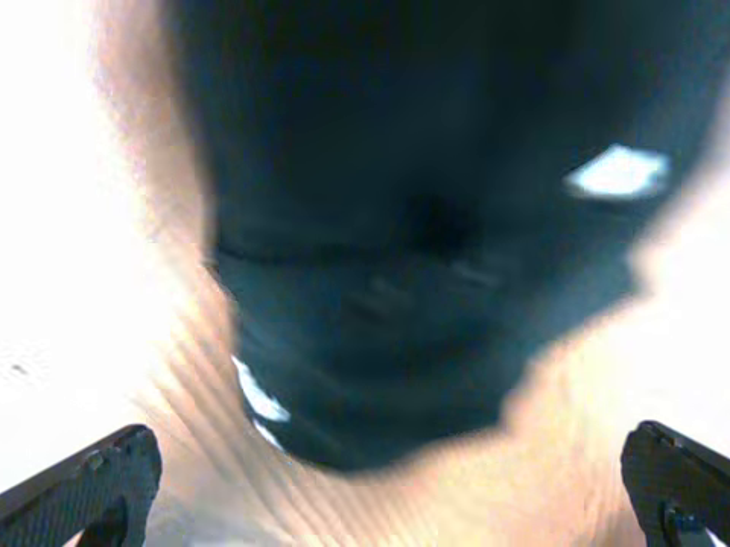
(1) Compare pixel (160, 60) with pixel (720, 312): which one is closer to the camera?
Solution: Pixel (160, 60).
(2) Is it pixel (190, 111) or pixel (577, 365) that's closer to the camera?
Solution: Pixel (190, 111).
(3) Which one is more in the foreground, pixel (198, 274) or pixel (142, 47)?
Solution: Pixel (142, 47).
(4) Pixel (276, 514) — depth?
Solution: About 24.8 cm.
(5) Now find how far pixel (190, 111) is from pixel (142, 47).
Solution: About 2.0 cm.
